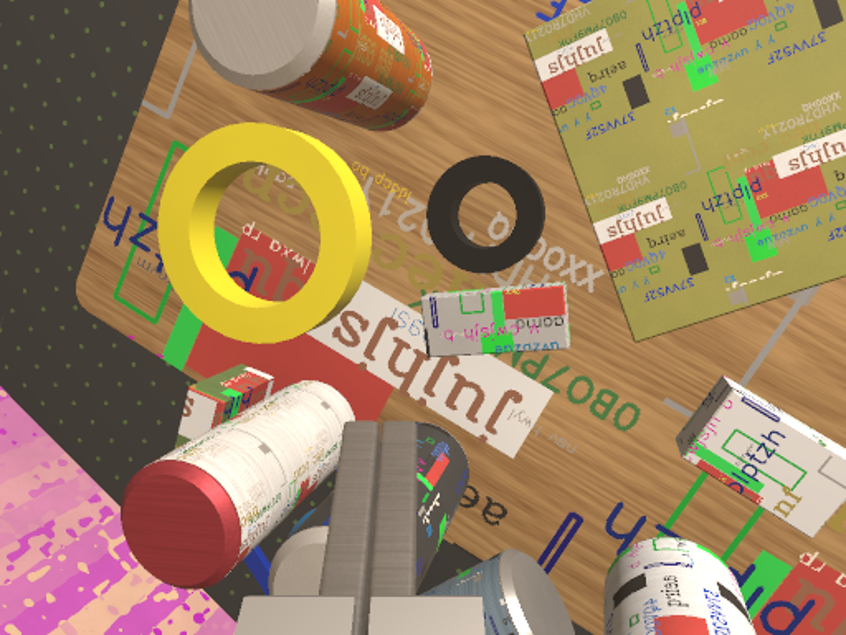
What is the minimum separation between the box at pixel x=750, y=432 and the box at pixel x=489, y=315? around 0.068 m
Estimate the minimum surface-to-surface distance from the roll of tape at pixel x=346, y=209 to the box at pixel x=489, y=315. around 0.037 m
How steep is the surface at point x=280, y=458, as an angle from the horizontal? around 90 deg
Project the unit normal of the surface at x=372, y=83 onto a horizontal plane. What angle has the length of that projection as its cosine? around 0 deg
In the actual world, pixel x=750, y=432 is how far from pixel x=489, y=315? around 0.128 m
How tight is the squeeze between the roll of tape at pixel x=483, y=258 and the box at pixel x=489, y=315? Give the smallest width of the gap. around 0.009 m
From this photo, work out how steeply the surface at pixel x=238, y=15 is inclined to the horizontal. around 0 deg
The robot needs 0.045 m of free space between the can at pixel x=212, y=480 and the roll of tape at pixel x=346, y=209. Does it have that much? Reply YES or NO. NO
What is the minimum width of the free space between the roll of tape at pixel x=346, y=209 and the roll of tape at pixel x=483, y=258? around 0.036 m
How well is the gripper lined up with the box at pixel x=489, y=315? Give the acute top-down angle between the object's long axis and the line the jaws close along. around 7 deg
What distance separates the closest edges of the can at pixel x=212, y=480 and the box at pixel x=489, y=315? around 0.058 m
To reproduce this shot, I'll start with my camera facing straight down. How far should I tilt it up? around 17 deg
